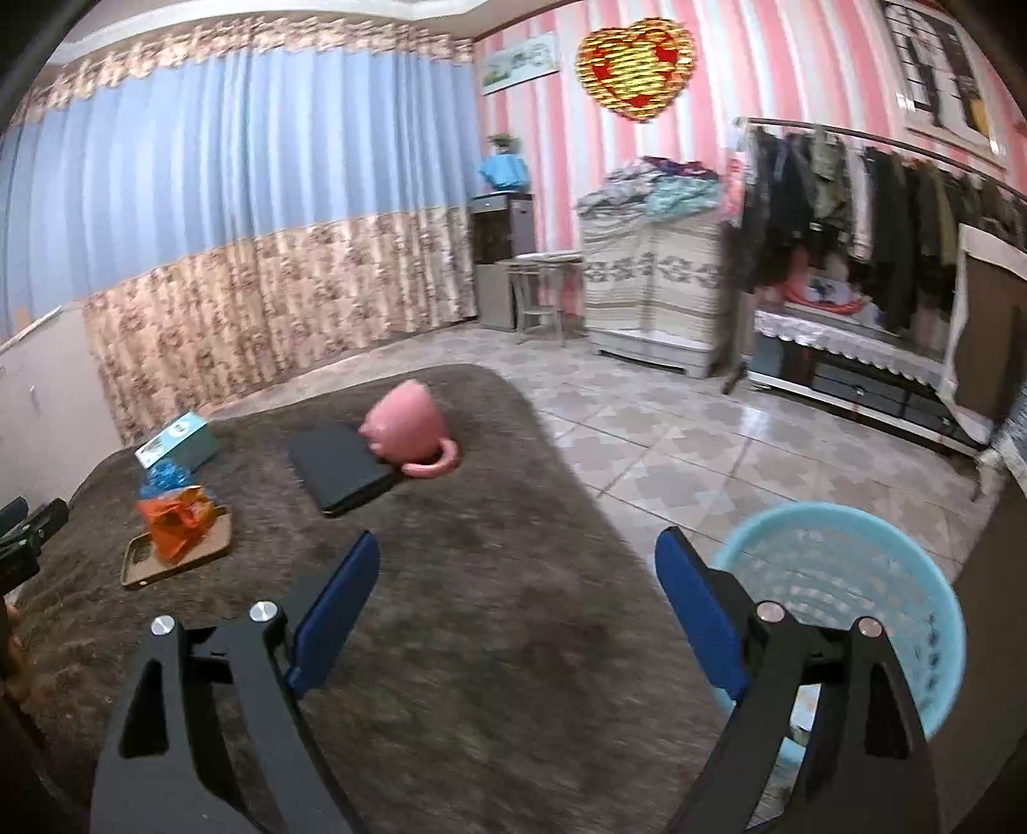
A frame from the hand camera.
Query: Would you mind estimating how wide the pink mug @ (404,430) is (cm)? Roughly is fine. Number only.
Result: 7
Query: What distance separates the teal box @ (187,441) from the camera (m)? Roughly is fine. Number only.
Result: 0.37
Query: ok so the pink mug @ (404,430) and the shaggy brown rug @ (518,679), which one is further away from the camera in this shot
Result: pink mug
